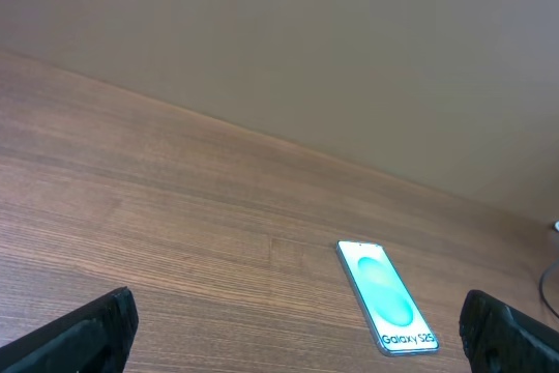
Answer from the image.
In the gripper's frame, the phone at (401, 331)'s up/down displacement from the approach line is 201 mm down.
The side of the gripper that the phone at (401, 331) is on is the right.
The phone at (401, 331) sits 331 mm from the camera.
